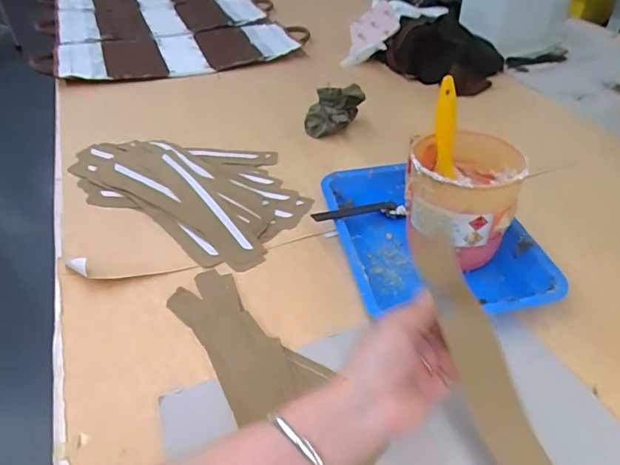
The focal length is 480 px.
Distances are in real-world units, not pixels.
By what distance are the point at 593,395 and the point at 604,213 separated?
0.278m

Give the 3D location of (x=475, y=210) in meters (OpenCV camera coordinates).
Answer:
(0.171, -0.023, 0.495)

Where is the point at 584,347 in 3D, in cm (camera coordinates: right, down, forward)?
(27.0, 11.3, 47.0)

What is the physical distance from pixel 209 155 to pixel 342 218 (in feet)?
0.888

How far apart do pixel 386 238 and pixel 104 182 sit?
15.91 inches

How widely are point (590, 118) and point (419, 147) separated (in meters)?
0.459

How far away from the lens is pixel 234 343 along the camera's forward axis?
474 mm

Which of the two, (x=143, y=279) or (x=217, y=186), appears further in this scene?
(x=217, y=186)

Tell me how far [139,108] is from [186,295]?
61.8 centimetres

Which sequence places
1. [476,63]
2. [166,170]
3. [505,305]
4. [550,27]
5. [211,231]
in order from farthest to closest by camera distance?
1. [550,27]
2. [476,63]
3. [166,170]
4. [211,231]
5. [505,305]

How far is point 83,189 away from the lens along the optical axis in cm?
67.7

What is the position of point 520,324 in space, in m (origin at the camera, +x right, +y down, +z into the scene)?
(0.213, 0.093, 0.485)

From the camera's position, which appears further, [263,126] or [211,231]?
[263,126]

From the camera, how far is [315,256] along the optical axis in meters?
0.592

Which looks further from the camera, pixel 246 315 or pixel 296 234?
pixel 296 234

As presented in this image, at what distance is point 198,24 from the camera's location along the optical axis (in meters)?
1.173

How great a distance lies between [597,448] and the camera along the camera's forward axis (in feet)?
1.340

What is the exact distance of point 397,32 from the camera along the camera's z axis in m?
0.976

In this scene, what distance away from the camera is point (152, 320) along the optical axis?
1.654 ft

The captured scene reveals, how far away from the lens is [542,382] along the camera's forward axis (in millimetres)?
451

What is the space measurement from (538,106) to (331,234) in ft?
1.685

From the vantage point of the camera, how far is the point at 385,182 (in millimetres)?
680

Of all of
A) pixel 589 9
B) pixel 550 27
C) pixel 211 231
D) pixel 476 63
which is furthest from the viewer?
pixel 589 9
